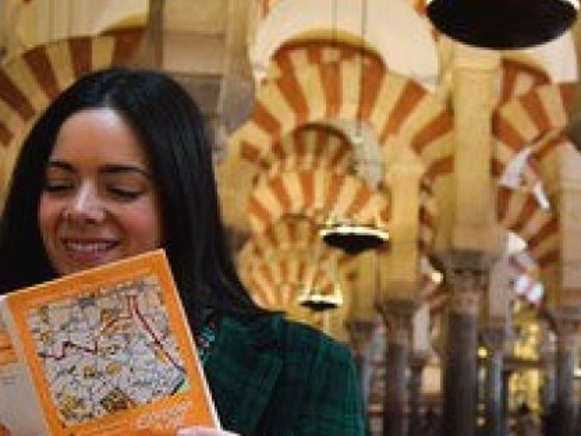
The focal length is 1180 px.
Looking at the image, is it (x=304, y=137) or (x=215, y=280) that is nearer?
(x=215, y=280)

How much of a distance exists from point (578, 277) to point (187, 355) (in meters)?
13.6

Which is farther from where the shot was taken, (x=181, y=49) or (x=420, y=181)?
(x=420, y=181)

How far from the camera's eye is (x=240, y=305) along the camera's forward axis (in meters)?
1.26

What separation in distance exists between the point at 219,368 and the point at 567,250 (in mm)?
13221

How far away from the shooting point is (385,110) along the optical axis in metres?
12.3

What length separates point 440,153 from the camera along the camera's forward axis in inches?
450

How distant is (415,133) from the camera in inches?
473

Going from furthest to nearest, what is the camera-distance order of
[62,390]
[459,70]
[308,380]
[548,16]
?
[459,70]
[548,16]
[308,380]
[62,390]

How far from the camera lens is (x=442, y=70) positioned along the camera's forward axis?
36.3 ft

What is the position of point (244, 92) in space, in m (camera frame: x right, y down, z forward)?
(-0.25, -0.70, 6.68)

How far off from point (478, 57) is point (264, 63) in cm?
225

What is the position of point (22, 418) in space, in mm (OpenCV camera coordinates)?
(-218, 165, 991)

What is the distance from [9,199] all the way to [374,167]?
578 inches

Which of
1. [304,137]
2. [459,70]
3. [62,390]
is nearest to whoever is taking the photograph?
[62,390]

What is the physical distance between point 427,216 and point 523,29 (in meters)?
11.7

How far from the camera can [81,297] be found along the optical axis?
972mm

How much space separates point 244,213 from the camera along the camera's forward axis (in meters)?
10.8

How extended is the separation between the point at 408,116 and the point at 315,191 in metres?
4.75

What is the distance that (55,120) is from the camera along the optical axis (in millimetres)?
1292

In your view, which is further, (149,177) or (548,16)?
(548,16)

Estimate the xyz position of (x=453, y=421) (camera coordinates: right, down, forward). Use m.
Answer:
(1.44, 1.80, 10.36)

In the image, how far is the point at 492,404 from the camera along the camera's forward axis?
1707 centimetres
